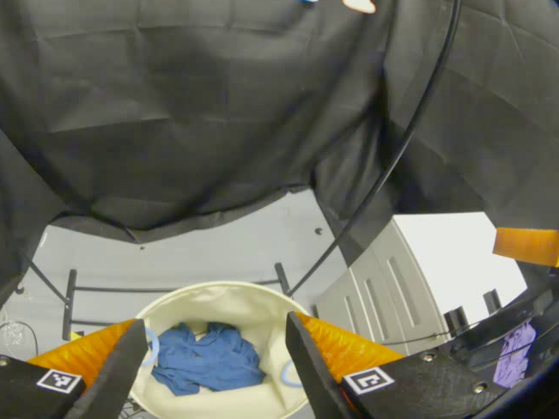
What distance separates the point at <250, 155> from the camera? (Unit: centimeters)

Around 109.6 cm

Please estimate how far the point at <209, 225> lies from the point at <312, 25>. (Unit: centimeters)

Around 102.5 cm

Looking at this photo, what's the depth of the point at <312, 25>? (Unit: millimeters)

Around 770 mm

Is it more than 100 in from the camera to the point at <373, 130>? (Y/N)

N

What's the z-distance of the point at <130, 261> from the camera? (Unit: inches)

Around 37.8 in

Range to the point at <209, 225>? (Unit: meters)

Around 1.182 m

